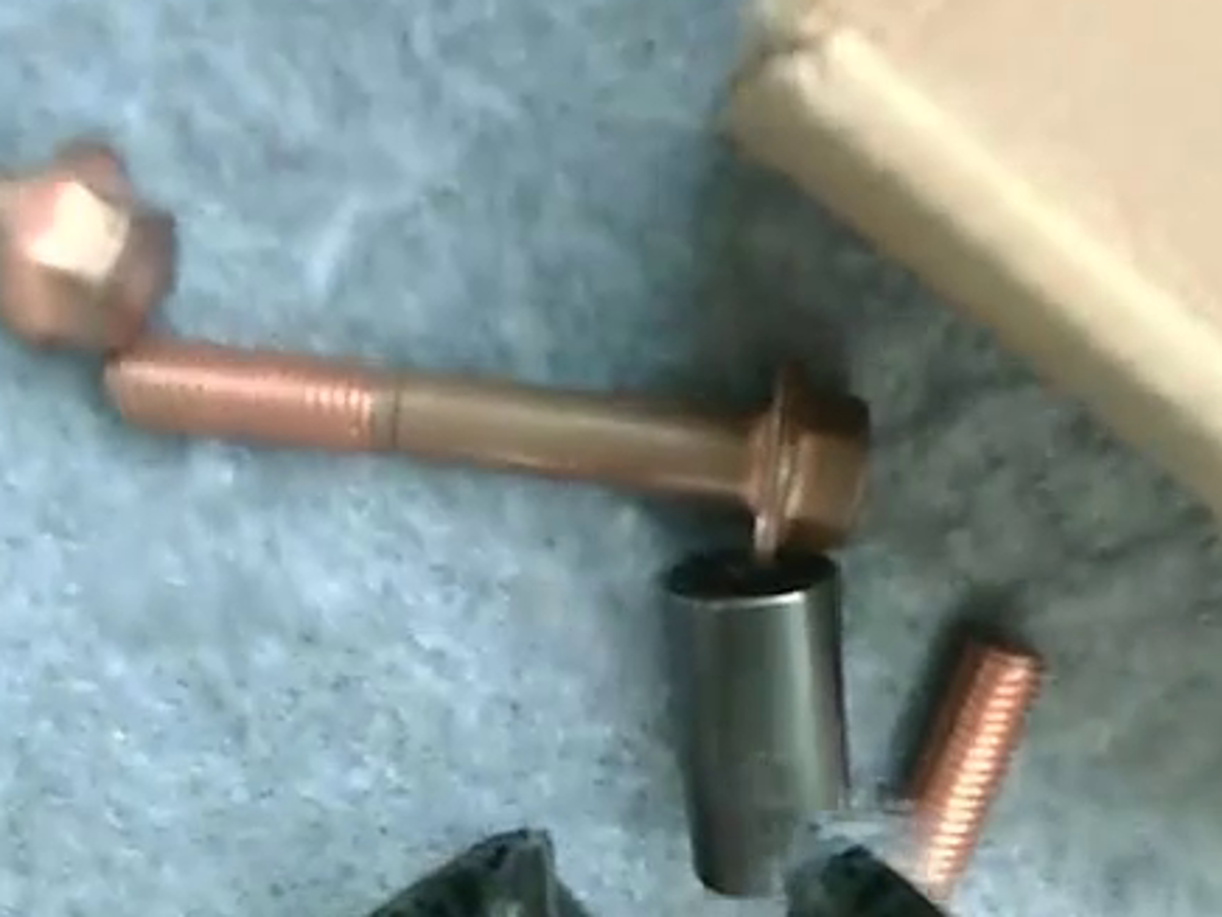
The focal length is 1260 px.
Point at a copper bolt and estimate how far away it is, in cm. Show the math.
Pixel: (786, 464)
Edges: (149, 427), (862, 469)
Size in the image = √((862 - 149)² + (469 - 427)²) = 714 px
Real size ≈ 7.2 cm
Depth = focal length × real size / size in the image = 1260 × 7.2 / 714 = 12.7 cm
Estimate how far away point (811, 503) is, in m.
0.121
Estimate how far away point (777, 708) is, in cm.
12.7
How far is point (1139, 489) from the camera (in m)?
0.135
